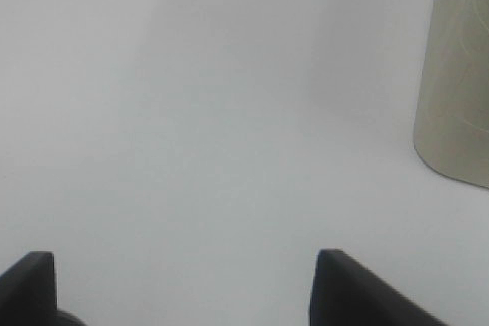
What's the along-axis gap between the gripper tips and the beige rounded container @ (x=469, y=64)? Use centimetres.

18.7

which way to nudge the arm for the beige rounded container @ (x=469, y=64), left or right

right

